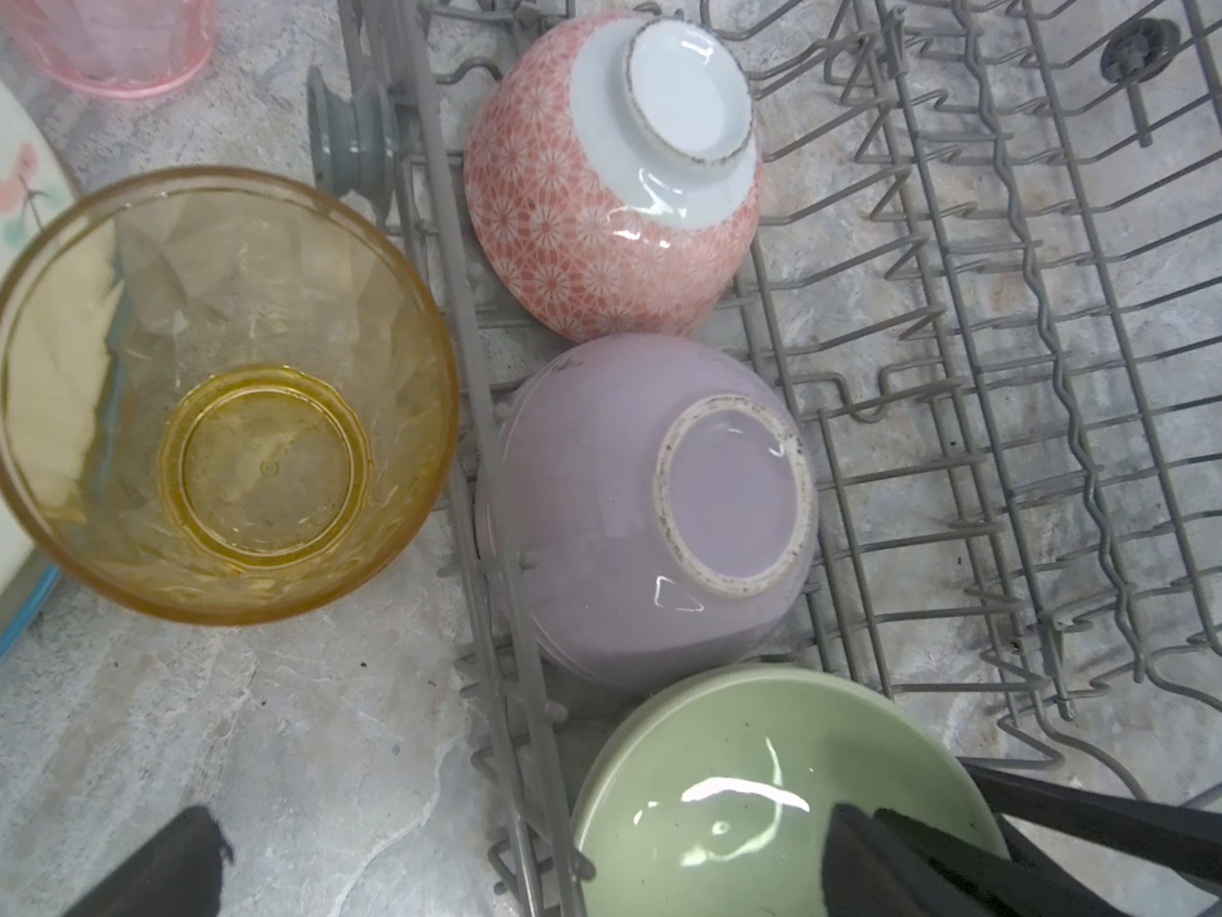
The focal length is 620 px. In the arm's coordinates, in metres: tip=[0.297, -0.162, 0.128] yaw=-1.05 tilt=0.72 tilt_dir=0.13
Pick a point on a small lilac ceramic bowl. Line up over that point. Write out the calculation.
Small lilac ceramic bowl: pixel (660, 499)
Where the gripper would land: (402, 720)
Gap right in the image ≈ 0.054 m
Gap up in the image ≈ 0.059 m
Image right, in the arm's axes = (cos(yaw), sin(yaw)) = (cos(-1.05), sin(-1.05)) = (0.498, -0.867)
Image up, in the arm's axes = (-sin(yaw), cos(yaw)) = (0.867, 0.498)
Move = gap right × image right + gap up × image up = 0.054 × (0.498, -0.867) + 0.059 × (0.867, 0.498) = (0.078, -0.017) m
Target = tip + move = (0.297, -0.162) + (0.078, -0.017) = (0.375, -0.179) m
Distance to move = √(0.078² + (-0.017)²) = 0.080 m
Lined up before moving (within 0.02 m)? 0.080 ≥ 0.02, so no
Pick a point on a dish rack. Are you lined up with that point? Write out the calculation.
Dish rack: pixel (1034, 307)
Where the gripper would land: (402, 720)
Gap right in the image ≈ 0.339 m
Gap up in the image ≈ 0.186 m
Image right, in the arm's axes = (cos(yaw), sin(yaw)) = (cos(-1.05), sin(-1.05)) = (0.498, -0.867)
Image up, in the arm's axes = (-sin(yaw), cos(yaw)) = (0.867, 0.498)
Move = gap right × image right + gap up × image up = 0.339 × (0.498, -0.867) + 0.186 × (0.867, 0.498) = (0.330, -0.201) m
Target = tip + move = (0.297, -0.162) + (0.330, -0.201) = (0.627, -0.363) m
Distance to move = √(0.330² + (-0.201)²) = 0.386 m
Lined up (within 0.02 m)? 0.386 ≥ 0.02, so no
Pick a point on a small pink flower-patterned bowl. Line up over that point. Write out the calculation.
Small pink flower-patterned bowl: pixel (612, 162)
Where the gripper would land: (402, 720)
Gap right in the image ≈ 0.051 m
Gap up in the image ≈ 0.161 m
Image right, in the arm's axes = (cos(yaw), sin(yaw)) = (cos(-1.05), sin(-1.05)) = (0.498, -0.867)
Image up, in the arm's axes = (-sin(yaw), cos(yaw)) = (0.867, 0.498)
Move = gap right × image right + gap up × image up = 0.051 × (0.498, -0.867) + 0.161 × (0.867, 0.498) = (0.165, 0.036) m
Target = tip + move = (0.297, -0.162) + (0.165, 0.036) = (0.462, -0.126) m
Distance to move = √(0.165² + 0.036²) = 0.169 m
Lined up before moving (within 0.02 m)? 0.169 ≥ 0.02, so no
